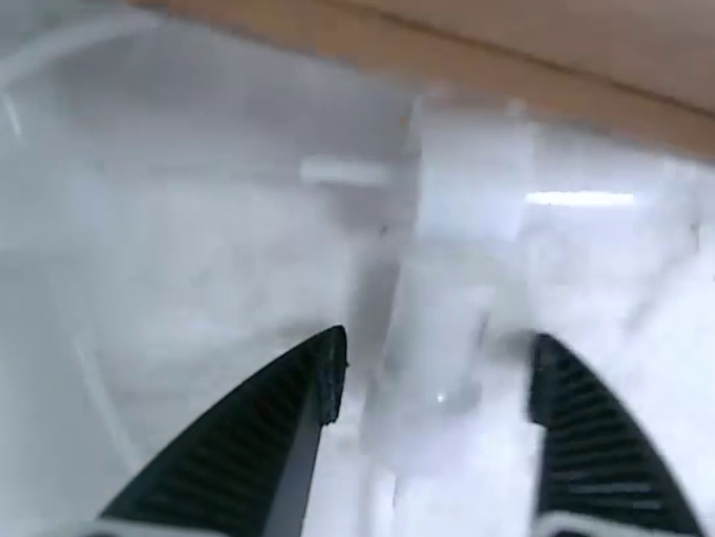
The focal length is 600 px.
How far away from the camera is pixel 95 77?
0.126 meters

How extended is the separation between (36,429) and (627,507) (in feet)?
0.488

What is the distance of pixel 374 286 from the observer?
0.135m

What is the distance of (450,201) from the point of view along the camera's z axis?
11.0 cm

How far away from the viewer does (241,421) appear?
0.345 feet

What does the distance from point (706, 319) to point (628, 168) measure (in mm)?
37

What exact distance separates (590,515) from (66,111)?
12.5cm

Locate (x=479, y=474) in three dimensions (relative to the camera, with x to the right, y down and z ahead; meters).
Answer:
(0.030, 0.052, 0.149)

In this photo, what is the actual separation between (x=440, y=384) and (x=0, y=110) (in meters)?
0.112

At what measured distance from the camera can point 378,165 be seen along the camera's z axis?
0.124 m

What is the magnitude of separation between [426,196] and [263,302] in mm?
51

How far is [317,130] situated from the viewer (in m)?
0.122

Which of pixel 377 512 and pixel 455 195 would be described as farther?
pixel 377 512

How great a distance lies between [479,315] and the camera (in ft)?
0.405

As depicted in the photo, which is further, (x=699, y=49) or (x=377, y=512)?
(x=377, y=512)

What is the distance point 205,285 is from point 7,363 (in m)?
0.060

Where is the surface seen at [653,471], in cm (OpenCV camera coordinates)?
(4.4, 3.0, 8.9)

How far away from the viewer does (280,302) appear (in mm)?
140

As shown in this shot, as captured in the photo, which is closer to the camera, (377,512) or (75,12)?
(75,12)

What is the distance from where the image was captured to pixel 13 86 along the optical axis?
13.0 centimetres

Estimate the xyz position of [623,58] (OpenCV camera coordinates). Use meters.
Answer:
(0.047, -0.037, 0.107)
